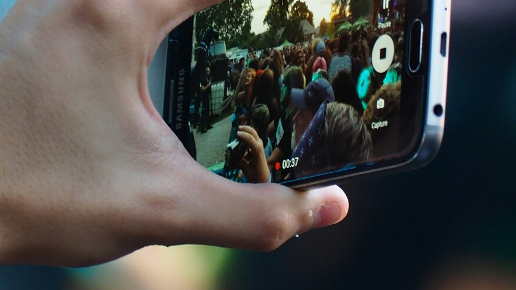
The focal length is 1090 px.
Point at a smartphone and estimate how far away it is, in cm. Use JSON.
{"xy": [318, 68], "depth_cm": 35.8}
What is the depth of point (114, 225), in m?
0.315
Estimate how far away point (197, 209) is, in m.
0.321
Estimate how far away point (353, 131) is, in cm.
34.2
